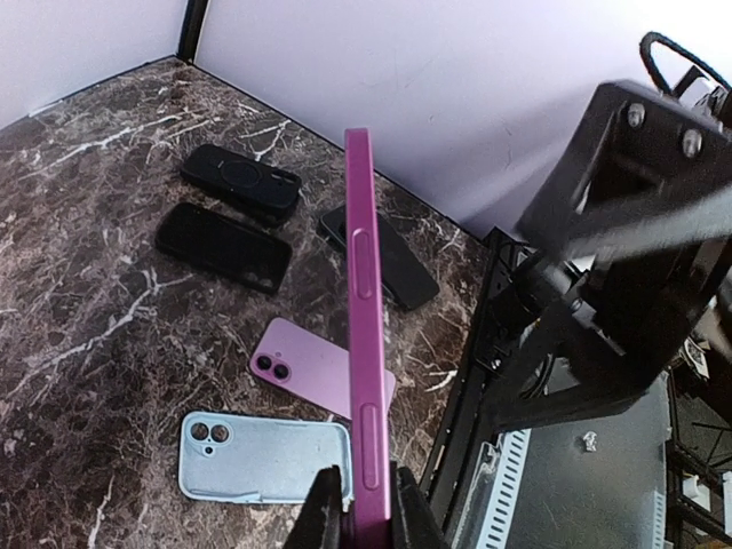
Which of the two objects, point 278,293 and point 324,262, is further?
point 324,262

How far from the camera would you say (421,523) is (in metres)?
0.064

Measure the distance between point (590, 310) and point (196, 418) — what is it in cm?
30.7

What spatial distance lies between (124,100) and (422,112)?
19.36 inches

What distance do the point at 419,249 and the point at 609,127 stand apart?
463 mm

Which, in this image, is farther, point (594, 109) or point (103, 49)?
point (103, 49)

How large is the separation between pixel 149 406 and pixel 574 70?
0.681 metres

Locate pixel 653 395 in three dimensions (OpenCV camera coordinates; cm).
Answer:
(59.4, 23.7, 60.4)

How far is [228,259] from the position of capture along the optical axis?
0.411m

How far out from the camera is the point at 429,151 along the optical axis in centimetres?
64.9

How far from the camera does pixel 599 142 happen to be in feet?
0.313

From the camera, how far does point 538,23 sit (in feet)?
1.482

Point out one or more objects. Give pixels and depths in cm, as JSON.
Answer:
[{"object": "purple phone", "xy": [364, 344], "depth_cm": 8.4}, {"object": "black case", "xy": [241, 184], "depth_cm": 45.9}]

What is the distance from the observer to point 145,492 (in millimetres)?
252

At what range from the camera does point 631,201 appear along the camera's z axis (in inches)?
3.08

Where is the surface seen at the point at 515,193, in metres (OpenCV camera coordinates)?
(0.274, -0.142, 0.631)

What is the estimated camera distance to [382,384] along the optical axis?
80mm

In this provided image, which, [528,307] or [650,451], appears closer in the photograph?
[528,307]
